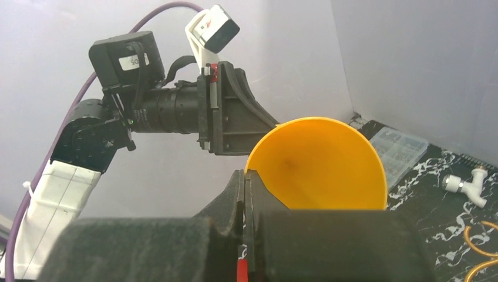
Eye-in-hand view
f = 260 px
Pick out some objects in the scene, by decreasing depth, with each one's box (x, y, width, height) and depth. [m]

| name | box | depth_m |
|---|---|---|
| clear plastic organizer box | [370, 127, 59, 63] | 0.709 |
| white plastic valve | [442, 167, 45, 41] | 0.571 |

